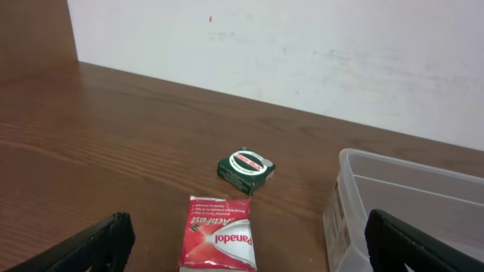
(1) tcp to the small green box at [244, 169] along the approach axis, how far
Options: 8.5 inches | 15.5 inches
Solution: 8.5 inches
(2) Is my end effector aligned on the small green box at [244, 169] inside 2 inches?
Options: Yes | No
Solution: No
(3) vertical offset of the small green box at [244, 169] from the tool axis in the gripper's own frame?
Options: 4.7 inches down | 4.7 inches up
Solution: 4.7 inches down
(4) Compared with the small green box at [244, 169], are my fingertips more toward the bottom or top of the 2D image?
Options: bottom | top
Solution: bottom
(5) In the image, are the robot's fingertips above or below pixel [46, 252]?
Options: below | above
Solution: above
